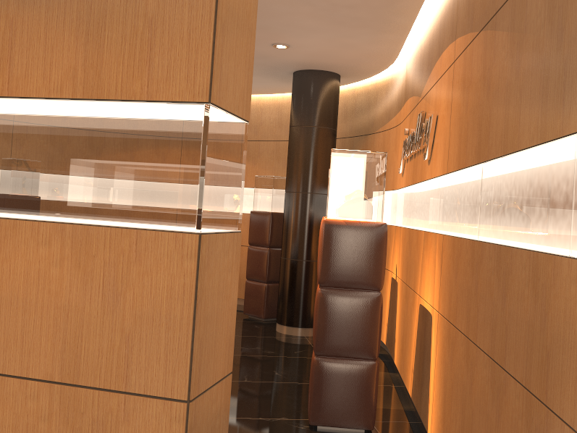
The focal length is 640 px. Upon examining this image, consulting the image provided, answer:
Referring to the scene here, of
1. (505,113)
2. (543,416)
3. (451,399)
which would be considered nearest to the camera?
(543,416)

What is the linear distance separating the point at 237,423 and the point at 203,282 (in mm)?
2909

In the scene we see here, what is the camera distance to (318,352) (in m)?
4.57

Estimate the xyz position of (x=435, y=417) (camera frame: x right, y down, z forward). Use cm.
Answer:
(94, 128, 413)

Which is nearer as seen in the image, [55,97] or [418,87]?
[55,97]

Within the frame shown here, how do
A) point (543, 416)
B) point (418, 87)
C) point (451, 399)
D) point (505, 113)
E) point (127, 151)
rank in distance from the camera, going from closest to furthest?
1. point (127, 151)
2. point (543, 416)
3. point (505, 113)
4. point (451, 399)
5. point (418, 87)

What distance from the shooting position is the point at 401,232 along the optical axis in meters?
6.52

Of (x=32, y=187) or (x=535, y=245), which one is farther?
(x=535, y=245)

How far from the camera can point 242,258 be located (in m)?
10.1

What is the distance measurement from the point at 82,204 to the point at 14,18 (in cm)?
68

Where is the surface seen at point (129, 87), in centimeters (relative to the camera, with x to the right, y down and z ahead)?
(-51, -41, 204)

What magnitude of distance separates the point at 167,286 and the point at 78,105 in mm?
661

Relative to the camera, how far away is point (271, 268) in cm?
882

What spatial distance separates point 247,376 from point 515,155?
3852 mm

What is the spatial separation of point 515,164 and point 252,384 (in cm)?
363

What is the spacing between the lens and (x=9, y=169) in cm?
214

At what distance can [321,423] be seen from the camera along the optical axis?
4.57 m

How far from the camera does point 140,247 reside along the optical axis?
2021 millimetres

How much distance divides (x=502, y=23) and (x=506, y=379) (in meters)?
1.65

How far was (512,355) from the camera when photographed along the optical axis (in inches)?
102

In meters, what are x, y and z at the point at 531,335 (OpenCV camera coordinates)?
(0.90, 0.44, 2.38)

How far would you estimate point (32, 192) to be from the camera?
6.96 feet
